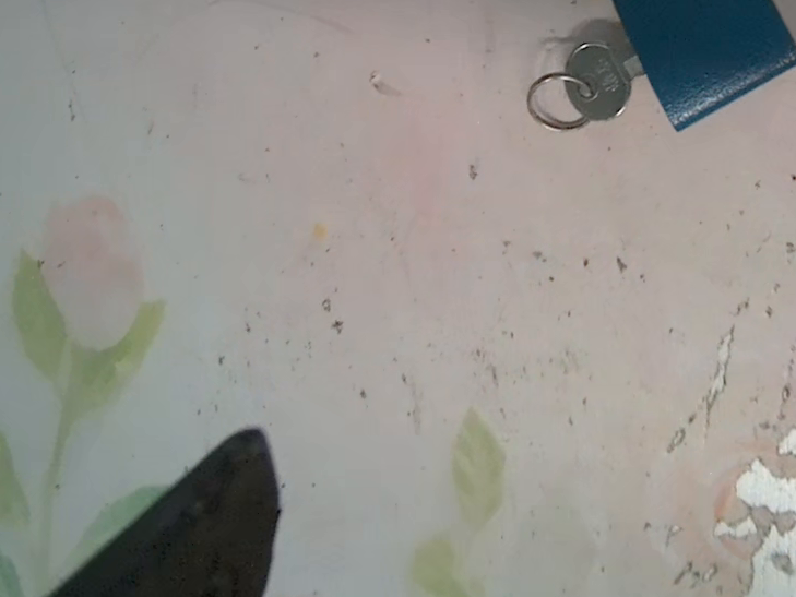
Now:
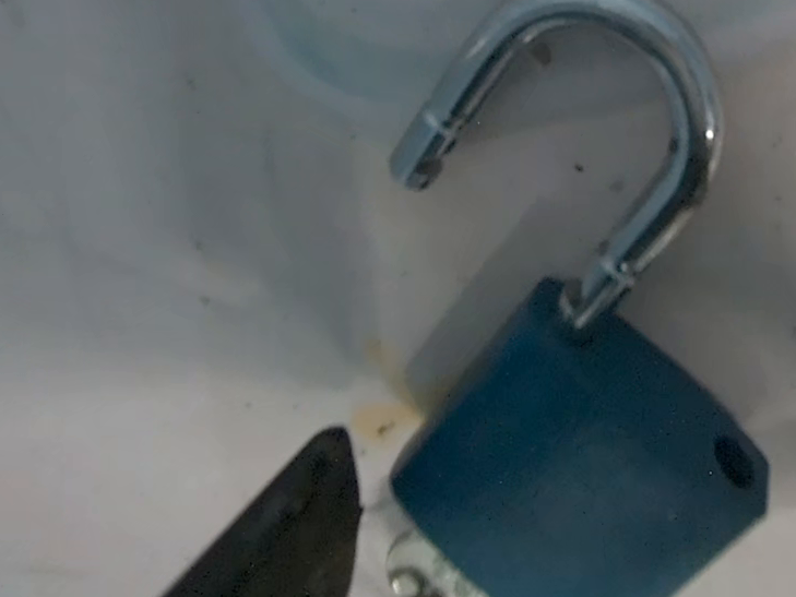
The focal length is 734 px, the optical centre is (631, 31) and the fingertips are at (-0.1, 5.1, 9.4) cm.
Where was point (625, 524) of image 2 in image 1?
[730, 34]
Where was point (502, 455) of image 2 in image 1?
out of view
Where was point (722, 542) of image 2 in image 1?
[773, 69]
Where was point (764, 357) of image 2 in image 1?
out of view
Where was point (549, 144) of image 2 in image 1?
out of view
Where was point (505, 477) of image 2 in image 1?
out of view
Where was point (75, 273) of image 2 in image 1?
out of view
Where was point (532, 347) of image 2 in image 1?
out of view
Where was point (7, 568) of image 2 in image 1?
[305, 12]
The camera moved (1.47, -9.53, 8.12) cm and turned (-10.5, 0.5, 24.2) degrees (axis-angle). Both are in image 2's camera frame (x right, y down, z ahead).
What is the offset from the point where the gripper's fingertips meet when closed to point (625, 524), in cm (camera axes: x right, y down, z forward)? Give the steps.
Same point in image 1: (730, 34)
Lens distortion: small
Corrected for the turn = (730, 34) rotated by (10.5, -0.5, -24.2) degrees = (690, -139)
Disparity in y = -139 − 524 = -663 px
Pixels from centre = -139 − 31 = -170 px
Depth = (focal length × move down − pixels from centre × move ahead) ÷ disparity = (734 × (-9.53) − (-170) × 8.12) ÷ (-663) = (-6995.02 − (-1380.4)) ÷ (-663) = -5614.62 ÷ (-663) = 8.5 cm
Right of the camera ≈ -0.1 cm
Down from the camera ≈ 5.3 cm
Offset = (right, down, depth) − fingertips = (-0.1, 5.3, 8.5) − (-0.1, 5.1, 9.4) = (0.0, 0.2, -0.9) cm
Would the fingertips close on that exact spot? yes
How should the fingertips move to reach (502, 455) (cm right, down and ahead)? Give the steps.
Same point in image 1: out of view, so can't triangulate
Depth ≈ 9.1 cm
Right of the camera ≈ -1.6 cm
Down from the camera ≈ 4.9 cm
Offset = (right, down, depth) − fingertips = (-1.6, 4.9, 9.1) − (-0.1, 5.1, 9.4) = (-1.5, -0.2, -0.3) cm
Would the fingertips close on that exact spot? yes
